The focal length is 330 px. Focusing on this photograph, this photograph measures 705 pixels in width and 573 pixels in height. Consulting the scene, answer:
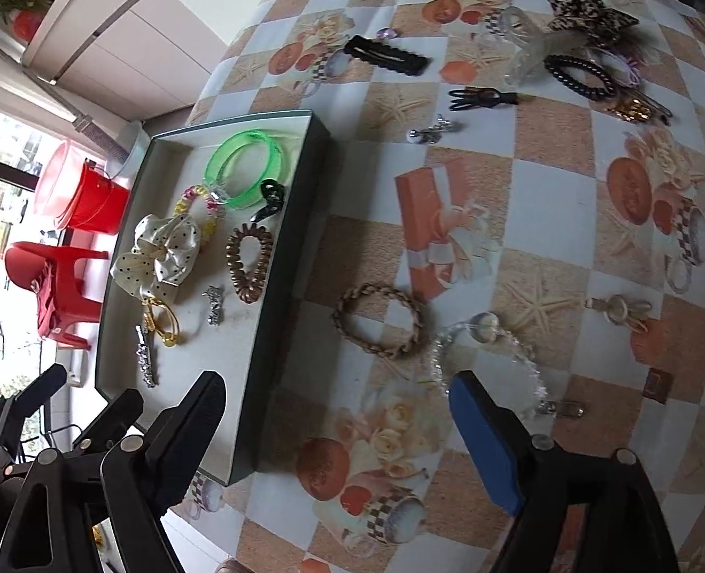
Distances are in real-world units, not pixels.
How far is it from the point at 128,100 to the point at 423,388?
65.39 inches

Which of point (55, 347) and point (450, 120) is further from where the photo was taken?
point (55, 347)

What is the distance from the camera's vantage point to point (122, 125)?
1.251m

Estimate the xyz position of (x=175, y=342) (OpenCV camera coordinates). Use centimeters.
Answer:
(-15.8, 5.0, 26.0)

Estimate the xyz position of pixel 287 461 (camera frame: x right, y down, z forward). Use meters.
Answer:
(-0.048, 0.132, 0.220)

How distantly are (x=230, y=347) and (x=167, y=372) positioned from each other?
84 millimetres

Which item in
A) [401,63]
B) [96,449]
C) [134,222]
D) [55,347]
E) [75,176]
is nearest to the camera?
[96,449]

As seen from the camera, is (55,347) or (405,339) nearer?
(405,339)

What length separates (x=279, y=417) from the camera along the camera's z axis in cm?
22.8

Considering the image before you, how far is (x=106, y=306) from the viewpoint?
0.276 meters

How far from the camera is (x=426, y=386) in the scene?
0.197m

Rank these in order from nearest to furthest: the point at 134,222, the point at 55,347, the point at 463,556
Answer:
the point at 463,556, the point at 134,222, the point at 55,347

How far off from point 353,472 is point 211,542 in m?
0.189

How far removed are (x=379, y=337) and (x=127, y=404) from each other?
0.519 ft

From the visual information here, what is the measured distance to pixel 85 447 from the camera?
99 mm

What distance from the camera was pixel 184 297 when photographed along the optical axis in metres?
0.270

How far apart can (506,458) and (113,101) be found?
178.8 centimetres

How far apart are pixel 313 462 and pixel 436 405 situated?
0.098 metres

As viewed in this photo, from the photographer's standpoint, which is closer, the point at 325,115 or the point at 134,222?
the point at 325,115

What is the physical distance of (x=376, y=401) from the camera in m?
0.206

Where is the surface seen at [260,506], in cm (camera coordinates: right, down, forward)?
(-7.4, 18.3, 22.1)

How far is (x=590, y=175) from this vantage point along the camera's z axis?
0.176 m

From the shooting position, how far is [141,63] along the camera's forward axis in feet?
2.637
